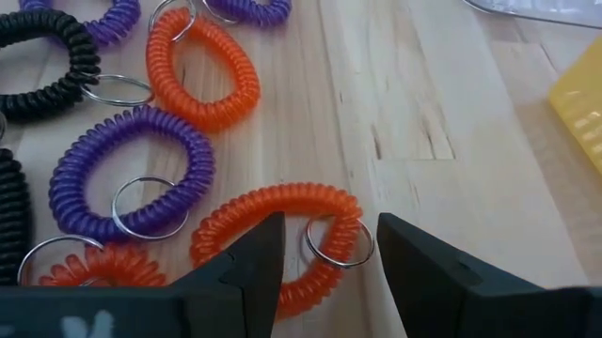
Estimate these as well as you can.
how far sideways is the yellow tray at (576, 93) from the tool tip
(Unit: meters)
right 0.122

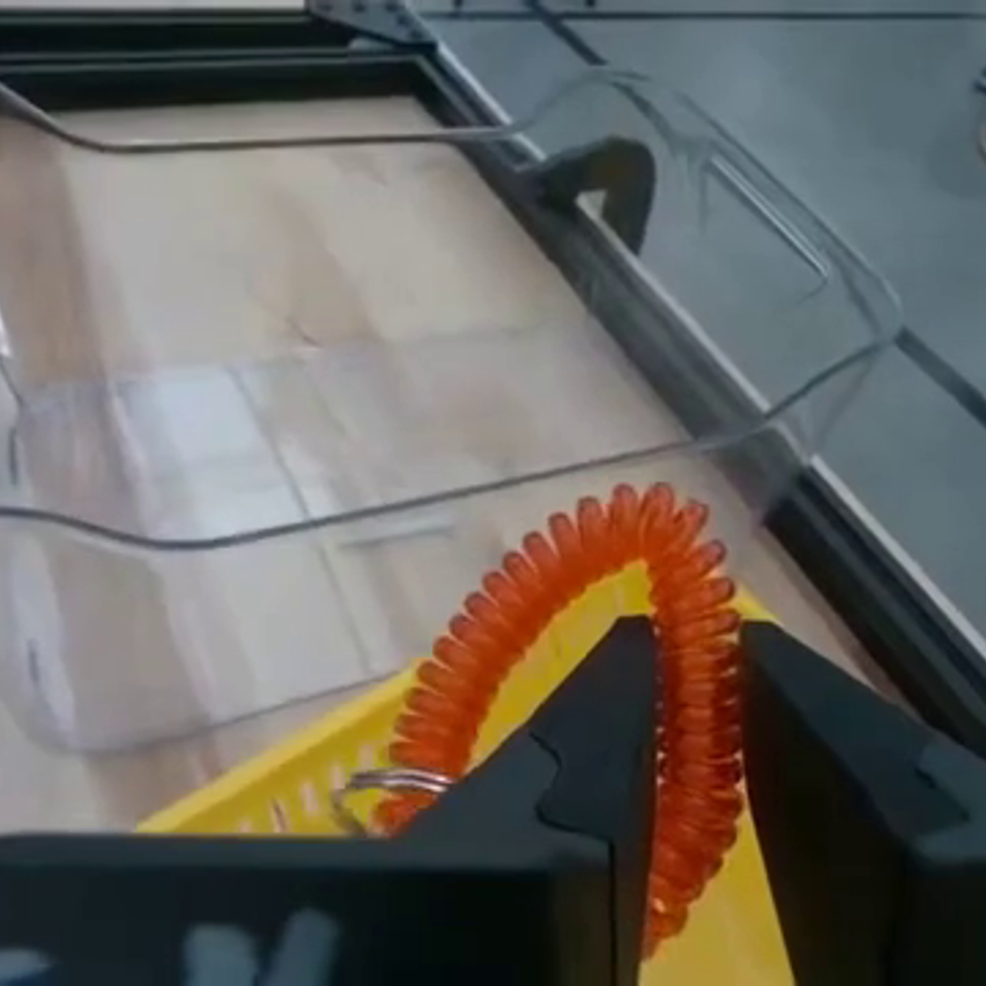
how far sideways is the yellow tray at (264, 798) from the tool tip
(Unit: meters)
left 0.079

